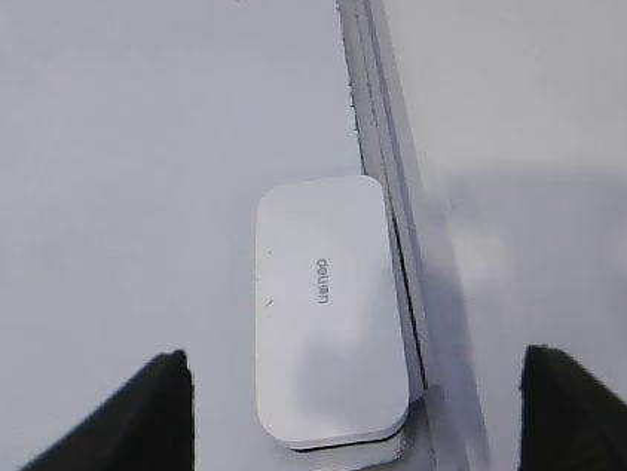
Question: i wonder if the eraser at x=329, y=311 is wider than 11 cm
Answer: no

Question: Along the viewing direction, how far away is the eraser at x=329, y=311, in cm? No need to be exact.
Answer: 29

